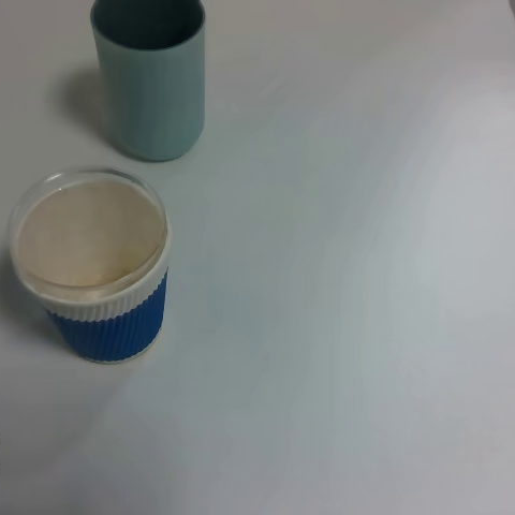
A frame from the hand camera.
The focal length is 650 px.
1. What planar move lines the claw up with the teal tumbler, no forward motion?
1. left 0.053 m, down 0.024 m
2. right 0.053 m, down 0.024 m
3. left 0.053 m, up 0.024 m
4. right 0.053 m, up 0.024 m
3. left 0.053 m, up 0.024 m
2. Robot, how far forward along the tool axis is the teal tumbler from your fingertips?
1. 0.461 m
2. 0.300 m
2. 0.300 m
